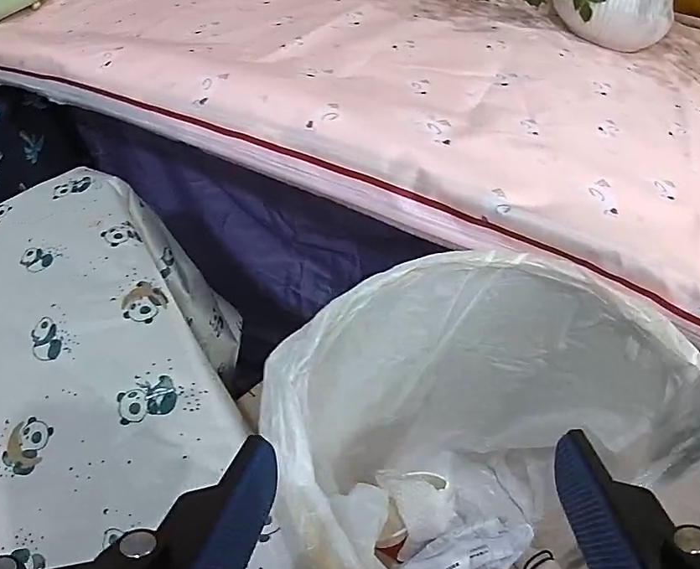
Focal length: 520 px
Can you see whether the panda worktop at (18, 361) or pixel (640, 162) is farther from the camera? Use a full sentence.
Of the panda worktop at (18, 361) and pixel (640, 162), the one farther from the camera is pixel (640, 162).

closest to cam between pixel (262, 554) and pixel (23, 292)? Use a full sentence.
Of the two, pixel (262, 554) and pixel (23, 292), the one nearest the camera is pixel (262, 554).

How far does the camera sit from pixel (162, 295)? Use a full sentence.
In this image, the depth of pixel (162, 295) is roughly 31.3 centimetres.

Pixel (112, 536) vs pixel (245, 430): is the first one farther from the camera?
Nope

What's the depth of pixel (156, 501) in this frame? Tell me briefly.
The distance from the camera to pixel (156, 501) is 21.8 centimetres.

